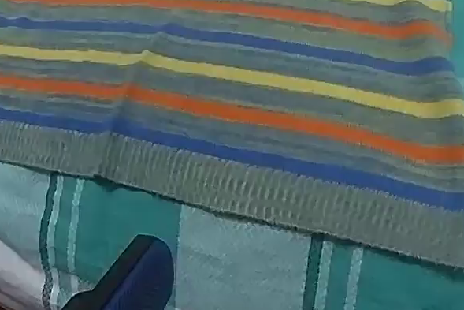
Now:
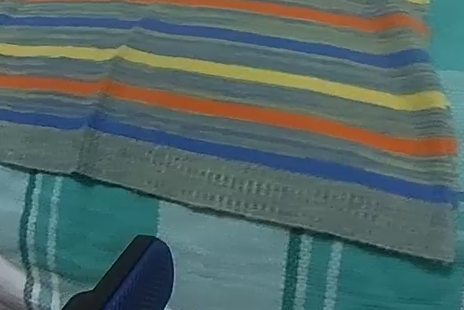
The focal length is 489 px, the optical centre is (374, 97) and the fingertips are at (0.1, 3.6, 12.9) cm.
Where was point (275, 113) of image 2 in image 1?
[297, 120]
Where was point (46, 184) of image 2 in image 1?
[67, 187]
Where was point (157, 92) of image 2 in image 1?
[180, 98]
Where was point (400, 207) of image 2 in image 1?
[421, 215]
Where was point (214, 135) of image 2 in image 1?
[236, 141]
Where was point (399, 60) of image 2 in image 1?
[421, 68]
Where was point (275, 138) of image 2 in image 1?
[296, 144]
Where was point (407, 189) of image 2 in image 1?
[428, 196]
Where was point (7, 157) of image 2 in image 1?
[29, 159]
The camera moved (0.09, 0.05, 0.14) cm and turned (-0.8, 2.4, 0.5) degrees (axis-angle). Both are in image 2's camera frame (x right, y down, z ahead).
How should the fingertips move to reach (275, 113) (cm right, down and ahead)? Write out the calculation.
Same point in image 1: (297, 120)
Lens distortion: small
With the camera's turn undone = (297, 120) rotated by (0.8, -2.4, -0.5) degrees = (276, 114)
Parallax in x = 276 - 275 = 1 px, too small to triangulate
Depth ≈ 27.3 cm
Right of the camera = (x - centre x) · depth / focal length = (275 - 374) · 27.3 / 489 = -5.5 cm
Down from the camera = (y - centre y) · depth / focal length = (113 - 97) · 27.3 / 489 = 0.9 cm
Offset = (right, down, depth) - fingertips = (-5.5, 0.9, 27.3) - (0.1, 3.6, 12.9) = (-5.6, -2.7, 14.4) cm
Between the fingers? no
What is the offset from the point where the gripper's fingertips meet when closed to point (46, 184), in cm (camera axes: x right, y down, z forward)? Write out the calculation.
Same point in image 1: (67, 187)
Lens distortion: too large to triangulate
Depth ≈ 24.5 cm
Right of the camera ≈ -20.0 cm
Down from the camera ≈ 5.3 cm
Offset = (right, down, depth) - fingertips = (-20.0, 5.3, 24.5) - (0.1, 3.6, 12.9) = (-20.1, 1.7, 11.6) cm
Between the fingers? no
